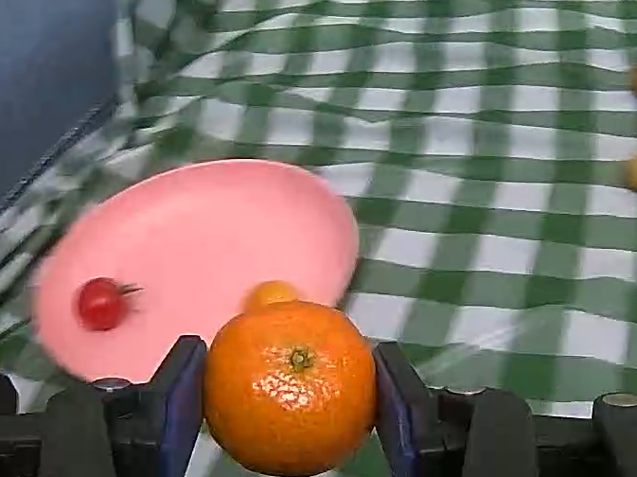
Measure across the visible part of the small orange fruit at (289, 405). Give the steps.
Actual span ≈ 3.3 cm
Opposite edges: (289, 302), (289, 476)
Apparent span = 476 − 302 = 174 px
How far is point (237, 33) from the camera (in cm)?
70.7
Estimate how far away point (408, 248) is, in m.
0.429
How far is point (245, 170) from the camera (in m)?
0.492
